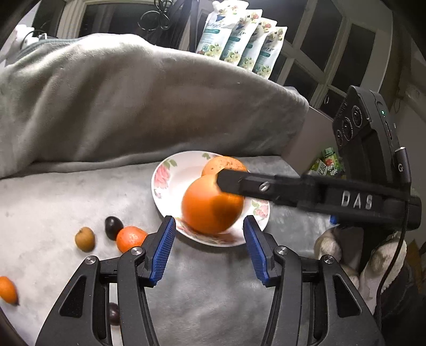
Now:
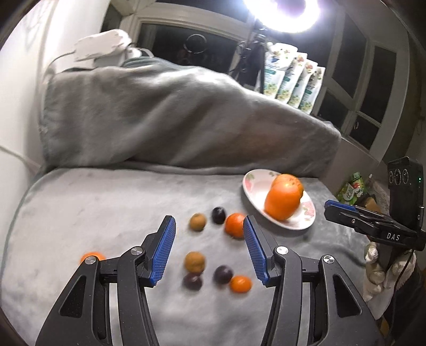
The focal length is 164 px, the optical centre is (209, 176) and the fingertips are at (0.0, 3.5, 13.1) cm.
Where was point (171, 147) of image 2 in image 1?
[72, 139]
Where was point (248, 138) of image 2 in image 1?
[162, 110]
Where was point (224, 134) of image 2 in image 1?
[125, 110]
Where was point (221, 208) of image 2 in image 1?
[114, 218]
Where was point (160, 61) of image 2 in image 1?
[50, 41]
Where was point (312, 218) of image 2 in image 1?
[266, 217]
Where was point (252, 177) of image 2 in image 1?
[172, 164]
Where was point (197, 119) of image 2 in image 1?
[90, 98]
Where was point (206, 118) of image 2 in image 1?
[100, 94]
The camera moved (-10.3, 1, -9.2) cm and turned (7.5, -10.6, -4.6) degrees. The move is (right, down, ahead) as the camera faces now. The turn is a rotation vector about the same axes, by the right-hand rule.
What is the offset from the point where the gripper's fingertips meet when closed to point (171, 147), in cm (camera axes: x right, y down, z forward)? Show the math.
Same point in image 1: (72, 139)
Lens distortion: too large to triangulate
Depth ≈ 32.2 cm
Right of the camera ≈ -7.7 cm
Down from the camera ≈ -5.9 cm
Offset = (right, down, depth) − fingertips = (-7.7, -5.9, 32.2) − (0.0, 3.5, 13.1) = (-7.7, -9.4, 19.1) cm
Between the fingers? no
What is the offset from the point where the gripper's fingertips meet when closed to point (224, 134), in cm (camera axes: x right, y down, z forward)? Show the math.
Same point in image 1: (125, 110)
Lens distortion: too large to triangulate
Depth ≈ 31.8 cm
Right of the camera ≈ 3.0 cm
Down from the camera ≈ -8.5 cm
Offset = (right, down, depth) − fingertips = (3.0, -8.5, 31.8) − (0.0, 3.5, 13.1) = (3.0, -12.0, 18.7) cm
Between the fingers? no
